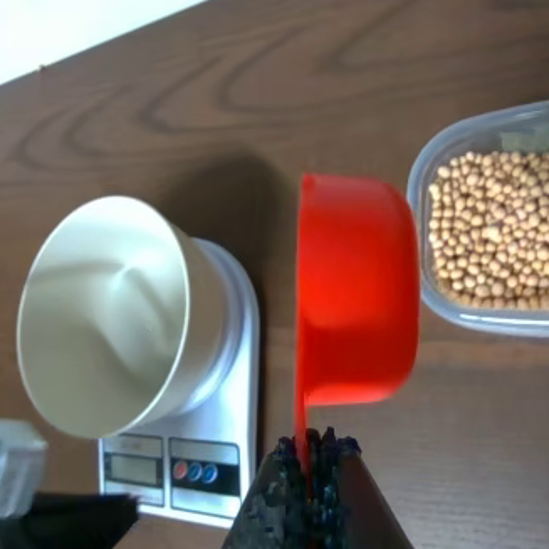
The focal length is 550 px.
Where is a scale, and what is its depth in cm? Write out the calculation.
Position in the image: (178, 462)
Edges: (151, 513), (254, 296)
Size in the image = sqrt((254 - 151)^2 + (513 - 296)^2) = 240 px
True size ≈ 19.3 cm
Distance from the camera = focal length * true size / size in the image = 550 * 19.3 / 240 = 44.2 cm
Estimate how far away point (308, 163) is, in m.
0.433
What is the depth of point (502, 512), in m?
0.326
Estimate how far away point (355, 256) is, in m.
0.099
